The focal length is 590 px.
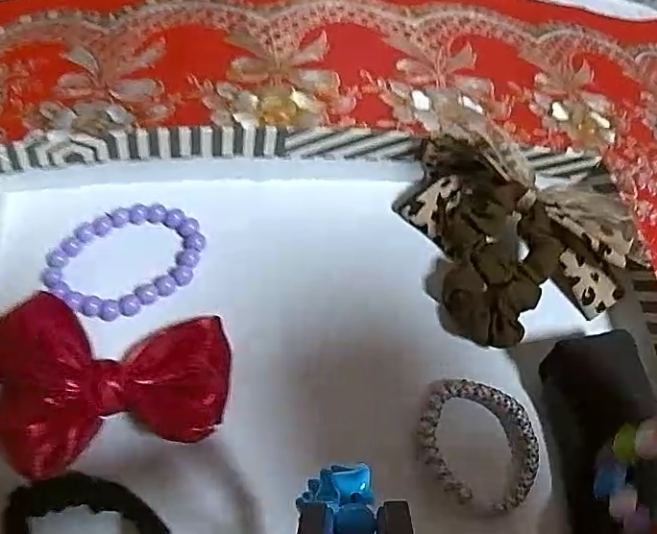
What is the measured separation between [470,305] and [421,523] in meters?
0.10

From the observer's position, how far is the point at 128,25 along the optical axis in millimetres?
369

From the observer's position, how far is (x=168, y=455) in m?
0.22

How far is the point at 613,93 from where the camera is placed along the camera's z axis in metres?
0.42

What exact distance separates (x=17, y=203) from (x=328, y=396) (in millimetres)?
187

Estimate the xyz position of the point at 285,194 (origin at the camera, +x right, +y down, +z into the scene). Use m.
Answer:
(-0.022, -0.038, 0.302)

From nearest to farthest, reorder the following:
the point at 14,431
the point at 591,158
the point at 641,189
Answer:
the point at 14,431 → the point at 591,158 → the point at 641,189

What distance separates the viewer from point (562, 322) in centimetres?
28.9

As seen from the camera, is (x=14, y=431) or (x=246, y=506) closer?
(x=14, y=431)

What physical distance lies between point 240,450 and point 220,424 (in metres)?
0.01

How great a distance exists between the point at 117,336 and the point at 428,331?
0.467 feet

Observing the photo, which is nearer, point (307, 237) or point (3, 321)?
point (3, 321)

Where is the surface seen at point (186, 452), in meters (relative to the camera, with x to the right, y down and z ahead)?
(-0.058, 0.073, 0.225)

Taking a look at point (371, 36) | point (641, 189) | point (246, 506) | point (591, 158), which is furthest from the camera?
point (371, 36)

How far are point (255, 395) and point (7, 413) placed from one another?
0.10 m

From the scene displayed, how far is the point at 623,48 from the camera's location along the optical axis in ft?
1.54

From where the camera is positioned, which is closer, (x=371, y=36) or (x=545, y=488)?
(x=545, y=488)

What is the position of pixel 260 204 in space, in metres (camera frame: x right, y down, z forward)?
(-0.034, -0.032, 0.297)

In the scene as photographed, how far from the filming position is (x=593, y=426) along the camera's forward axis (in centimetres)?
23.7

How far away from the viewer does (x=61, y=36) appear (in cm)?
35.8

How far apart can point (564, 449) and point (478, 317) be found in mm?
74

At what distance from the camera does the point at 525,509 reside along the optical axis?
0.23 metres

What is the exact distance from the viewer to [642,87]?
1.443 feet
